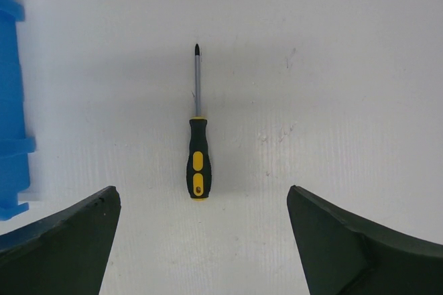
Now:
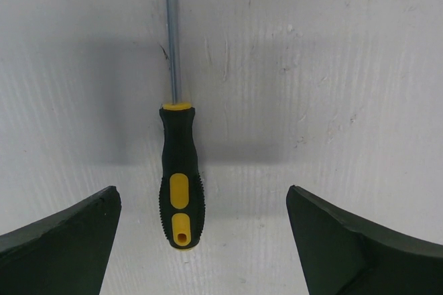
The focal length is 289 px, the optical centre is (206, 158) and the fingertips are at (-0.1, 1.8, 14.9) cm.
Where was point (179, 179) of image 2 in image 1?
[198, 155]
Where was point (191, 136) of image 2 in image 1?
[204, 134]
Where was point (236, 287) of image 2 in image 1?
[231, 243]
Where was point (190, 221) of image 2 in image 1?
[203, 180]
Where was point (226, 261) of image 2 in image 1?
[225, 222]
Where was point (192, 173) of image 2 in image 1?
[205, 153]
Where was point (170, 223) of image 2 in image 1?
[192, 179]
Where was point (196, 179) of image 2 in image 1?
[207, 157]
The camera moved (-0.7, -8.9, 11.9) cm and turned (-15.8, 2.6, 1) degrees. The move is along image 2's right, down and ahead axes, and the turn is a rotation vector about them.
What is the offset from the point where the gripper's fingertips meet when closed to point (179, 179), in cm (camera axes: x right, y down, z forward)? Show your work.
Match in image 1: (198, 155)
Lens distortion: small
Without the rotation = (198, 155) rotated by (15.8, -2.6, -1) degrees = (183, 73)
Disparity in y = 73 - 179 = -106 px
Pixels from centre = 73 - 158 = -85 px
Depth = (focal length * move down - pixels from centre * move ahead) / disparity = (289 * (-8.9) - (-85) * 11.9) / (-106) = (-2572.1 - (-1011.5)) / (-106) = -1560.6 / (-106) = 14.7 cm
Right of the camera = (x - centre x) * depth / focal length = (179 - 206) * 14.7 / 289 = -1.4 cm
Down from the camera = (y - centre y) * depth / focal length = (179 - 158) * 14.7 / 289 = 1.1 cm
From the fingertips = (right, down, depth) - fingertips = (-1.4, 1.1, 14.7) - (-0.1, 1.8, 14.9) = (-1.3, -0.7, -0.2) cm
Would closing now pinch that exact spot? yes
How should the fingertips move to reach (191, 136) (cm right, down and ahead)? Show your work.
Match in image 1: (204, 134)
Lens distortion: small
Without the rotation = (204, 134) rotated by (15.8, -2.6, -1) degrees = (189, 50)
Disparity in y = 50 - 136 = -86 px
Pixels from centre = 50 - 158 = -108 px
Depth = (focal length * move down - pixels from centre * move ahead) / disparity = (289 * (-8.9) - (-108) * 11.9) / (-86) = (-2572.1 - (-1285.2)) / (-86) = -1286.9 / (-86) = 15.0 cm
Right of the camera = (x - centre x) * depth / focal length = (191 - 206) * 15.0 / 289 = -0.8 cm
Down from the camera = (y - centre y) * depth / focal length = (136 - 158) * 15.0 / 289 = -1.1 cm
From the fingertips = (right, down, depth) - fingertips = (-0.8, -1.1, 15.0) - (-0.1, 1.8, 14.9) = (-0.7, -2.9, 0.1) cm
Would closing now pinch that exact spot? no
